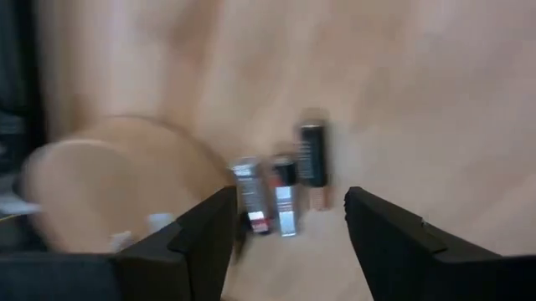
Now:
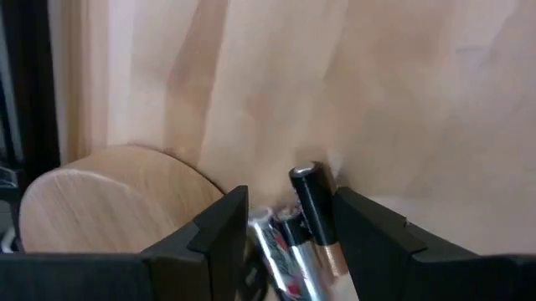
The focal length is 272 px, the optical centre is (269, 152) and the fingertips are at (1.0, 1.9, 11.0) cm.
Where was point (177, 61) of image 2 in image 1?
[178, 18]
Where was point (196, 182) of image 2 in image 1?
[192, 148]
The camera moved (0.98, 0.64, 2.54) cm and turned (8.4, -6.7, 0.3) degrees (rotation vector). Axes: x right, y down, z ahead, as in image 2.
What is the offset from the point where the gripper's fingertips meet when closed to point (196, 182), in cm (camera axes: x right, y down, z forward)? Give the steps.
Match in image 1: (192, 148)
Lens distortion: small
Without the rotation = (192, 148) rotated by (-8.4, 6.7, -0.3) degrees = (225, 188)
Shift in x = 225 − 196 = 29 px
Pixels from centre = 225 − 269 = -44 px
Depth = (focal length × move right − pixels from centre × move ahead) ÷ shift = (272 × 0.98 − (-44) × 2.54) ÷ 29 = (266.56 − (-111.76)) ÷ 29 = 378.32 ÷ 29 = 13.0 cm
Right of the camera = (x − centre x) × depth ÷ focal length = (196 − 269) × 13.0 ÷ 272 = -3.5 cm
Down from the camera = (y − centre y) × depth ÷ focal length = (182 − 152) × 13.0 ÷ 272 = 1.4 cm
Offset = (right, down, depth) − fingertips = (-3.5, 1.4, 13.0) − (1.0, 1.9, 11.0) = (-4.5, -0.5, 2.0) cm
Between the fingers? no
